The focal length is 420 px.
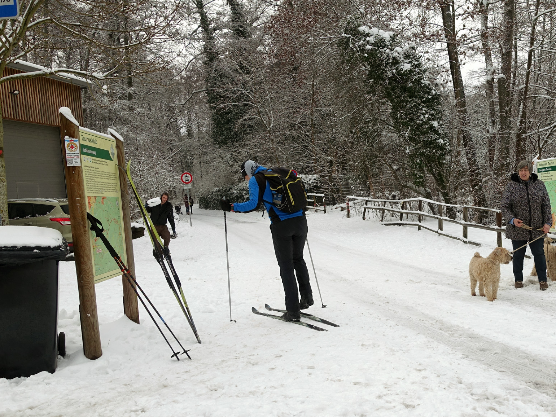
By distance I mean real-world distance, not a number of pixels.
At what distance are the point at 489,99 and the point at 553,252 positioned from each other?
11146mm

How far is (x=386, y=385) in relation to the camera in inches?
123

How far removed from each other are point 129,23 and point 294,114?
63.6ft

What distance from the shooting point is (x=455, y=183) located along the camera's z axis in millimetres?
14538

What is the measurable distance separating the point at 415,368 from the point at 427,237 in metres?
9.55

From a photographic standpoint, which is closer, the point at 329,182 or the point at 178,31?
the point at 178,31

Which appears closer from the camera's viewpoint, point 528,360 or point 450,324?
point 528,360

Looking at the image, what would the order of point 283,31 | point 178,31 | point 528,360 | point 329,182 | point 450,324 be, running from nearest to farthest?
point 528,360, point 450,324, point 178,31, point 283,31, point 329,182

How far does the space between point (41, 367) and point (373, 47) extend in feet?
45.9

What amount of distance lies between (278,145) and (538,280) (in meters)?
24.0

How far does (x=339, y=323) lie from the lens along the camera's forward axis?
4925mm

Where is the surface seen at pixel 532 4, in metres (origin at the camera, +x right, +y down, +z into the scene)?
(7.98, -6.38, 12.94)

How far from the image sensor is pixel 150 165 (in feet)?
77.6

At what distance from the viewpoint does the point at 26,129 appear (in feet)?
50.0

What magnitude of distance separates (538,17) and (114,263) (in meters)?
14.6

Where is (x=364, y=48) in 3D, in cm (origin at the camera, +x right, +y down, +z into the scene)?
(306, -566, 1486)

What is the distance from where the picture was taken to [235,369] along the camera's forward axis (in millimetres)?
3750

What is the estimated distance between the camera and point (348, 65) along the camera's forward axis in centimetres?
1551

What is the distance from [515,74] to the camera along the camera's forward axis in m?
14.3

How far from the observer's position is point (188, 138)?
43.2m

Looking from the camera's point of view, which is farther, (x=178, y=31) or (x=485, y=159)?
(x=485, y=159)

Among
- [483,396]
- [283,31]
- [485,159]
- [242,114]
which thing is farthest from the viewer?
[242,114]

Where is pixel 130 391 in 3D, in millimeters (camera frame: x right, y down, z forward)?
(-1174, 1465, 3425)
